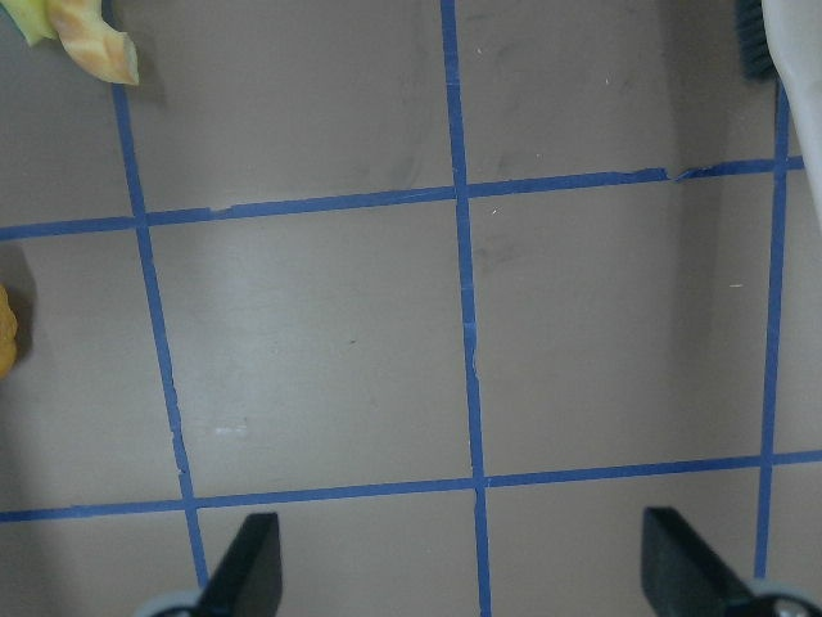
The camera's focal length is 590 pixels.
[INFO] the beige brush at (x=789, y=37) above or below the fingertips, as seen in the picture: Above
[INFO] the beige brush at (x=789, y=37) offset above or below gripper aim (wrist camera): 20.9 cm up
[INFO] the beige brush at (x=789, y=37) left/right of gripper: Right
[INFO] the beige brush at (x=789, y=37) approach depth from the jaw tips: 23.0 cm
